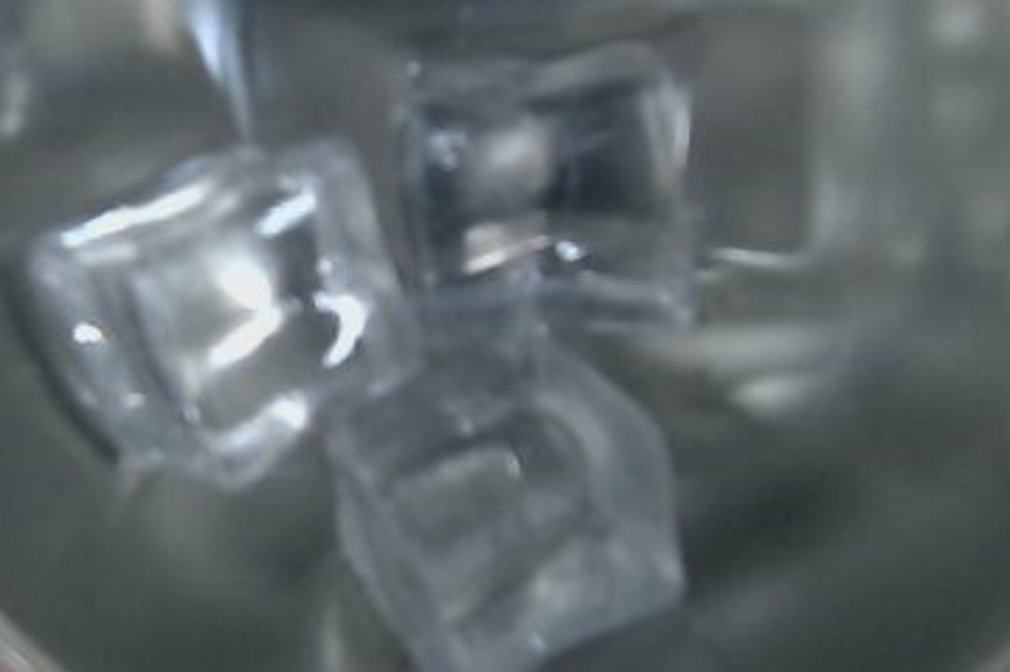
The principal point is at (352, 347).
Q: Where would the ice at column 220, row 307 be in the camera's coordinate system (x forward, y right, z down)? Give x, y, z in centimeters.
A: 14.4, -1.5, -0.4
